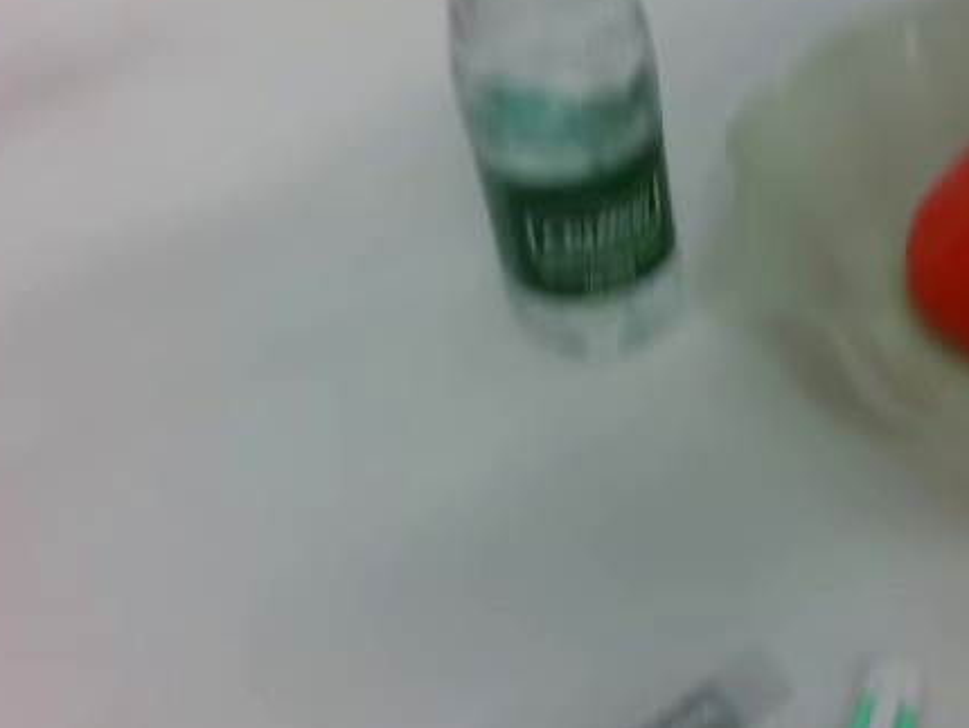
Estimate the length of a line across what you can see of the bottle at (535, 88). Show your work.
Actual size ≈ 5.5 cm
Opposite edges: (461, 98), (653, 74)
Size in pixels = sqrt((653 - 461)^2 + (98 - 74)^2) = 193 px
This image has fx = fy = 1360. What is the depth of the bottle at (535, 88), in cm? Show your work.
Distance from the camera = focal length * actual size / size in pixels = 1360 * 5.5 / 193 = 38.8 cm
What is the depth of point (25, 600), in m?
0.405
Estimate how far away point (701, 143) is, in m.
0.528
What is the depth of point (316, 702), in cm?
37.3
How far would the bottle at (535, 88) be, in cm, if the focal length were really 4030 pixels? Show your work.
Distance from the camera = focal length * actual size / size in pixels = 4030 * 5.5 / 193 = 114.8 cm
